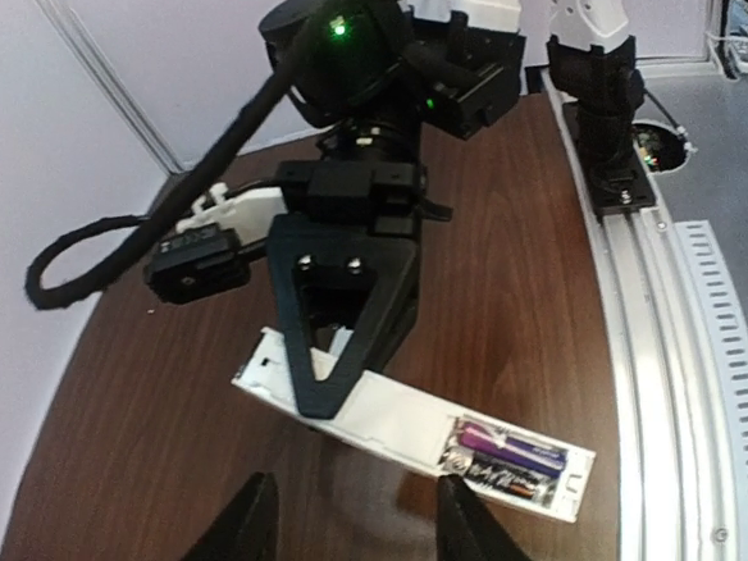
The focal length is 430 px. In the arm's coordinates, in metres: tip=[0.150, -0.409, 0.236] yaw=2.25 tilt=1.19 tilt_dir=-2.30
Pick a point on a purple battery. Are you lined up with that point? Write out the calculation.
Purple battery: pixel (507, 448)
Spot straight below the gripper: (476, 549)
Gap right in the image ≈ 0.035 m
Gap up in the image ≈ 0.026 m
Image right, in the arm's axes = (cos(yaw), sin(yaw)) = (cos(2.25), sin(2.25)) = (-0.628, 0.778)
Image up, in the arm's axes = (-sin(yaw), cos(yaw)) = (-0.778, -0.628)
Move = gap right * image right + gap up * image up = 0.035 * (-0.628, 0.778) + 0.026 * (-0.778, -0.628) = (-0.042, 0.011) m
New position = tip + move = (0.150, -0.409) + (-0.042, 0.011) = (0.108, -0.398) m
Distance to move = sqrt((-0.042)^2 + 0.011^2) = 0.043 m
Lined up (within 0.02 m)? 0.043 >= 0.02, so no
